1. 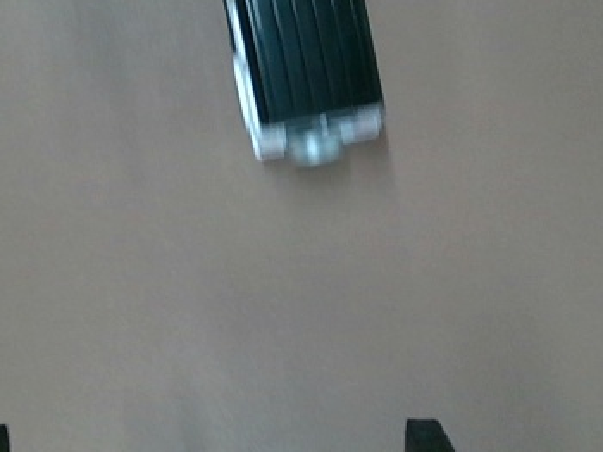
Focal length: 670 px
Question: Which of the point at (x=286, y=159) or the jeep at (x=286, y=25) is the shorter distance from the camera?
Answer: the jeep at (x=286, y=25)

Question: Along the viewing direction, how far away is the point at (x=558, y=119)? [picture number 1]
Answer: 280 millimeters

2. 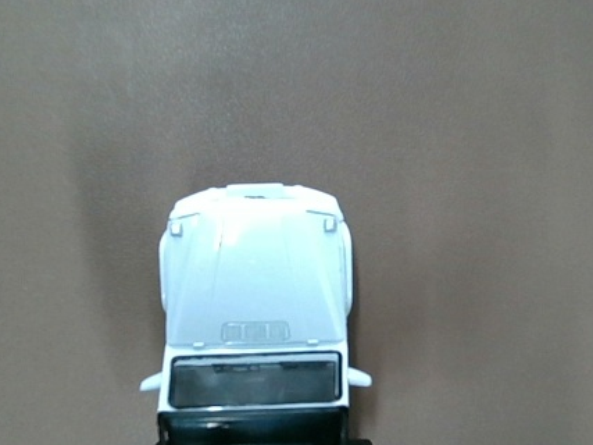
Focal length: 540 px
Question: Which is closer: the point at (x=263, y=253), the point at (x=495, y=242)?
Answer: the point at (x=263, y=253)

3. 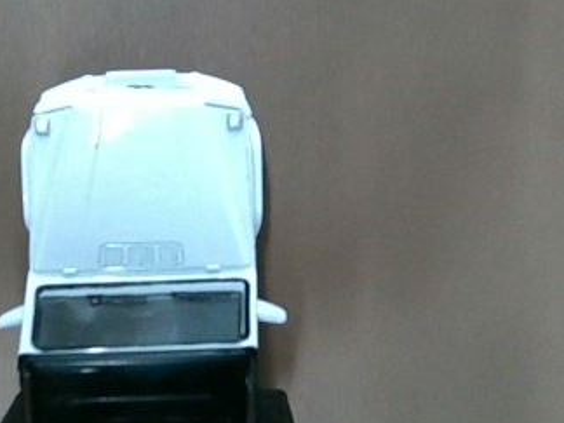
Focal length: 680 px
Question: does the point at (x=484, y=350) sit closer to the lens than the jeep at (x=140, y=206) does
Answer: no

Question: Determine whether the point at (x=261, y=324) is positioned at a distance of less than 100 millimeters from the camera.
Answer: no

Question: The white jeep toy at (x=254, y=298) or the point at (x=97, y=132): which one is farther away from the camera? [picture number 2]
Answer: the point at (x=97, y=132)

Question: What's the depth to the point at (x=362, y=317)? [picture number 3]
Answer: 175 millimeters

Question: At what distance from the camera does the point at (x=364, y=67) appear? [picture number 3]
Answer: 166 millimeters

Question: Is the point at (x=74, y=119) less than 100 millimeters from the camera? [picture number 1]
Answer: no

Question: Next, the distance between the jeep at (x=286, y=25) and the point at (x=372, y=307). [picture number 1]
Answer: 122 millimeters

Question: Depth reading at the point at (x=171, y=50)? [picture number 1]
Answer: 264 millimeters

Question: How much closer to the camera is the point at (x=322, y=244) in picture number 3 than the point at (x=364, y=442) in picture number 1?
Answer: 117 millimeters

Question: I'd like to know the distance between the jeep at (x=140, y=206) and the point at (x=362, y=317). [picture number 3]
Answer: 69 millimeters

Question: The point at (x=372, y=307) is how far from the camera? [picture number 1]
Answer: 282 millimeters

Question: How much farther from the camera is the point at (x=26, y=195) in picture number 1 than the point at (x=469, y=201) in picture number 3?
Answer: 92 millimeters

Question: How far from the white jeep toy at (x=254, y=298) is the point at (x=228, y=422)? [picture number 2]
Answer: 31 millimeters

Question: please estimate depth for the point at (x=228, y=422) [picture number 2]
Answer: 120 millimeters

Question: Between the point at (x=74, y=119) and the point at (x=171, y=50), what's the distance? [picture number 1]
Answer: 48 millimeters

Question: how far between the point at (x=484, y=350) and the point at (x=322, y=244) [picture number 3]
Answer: 50 millimeters

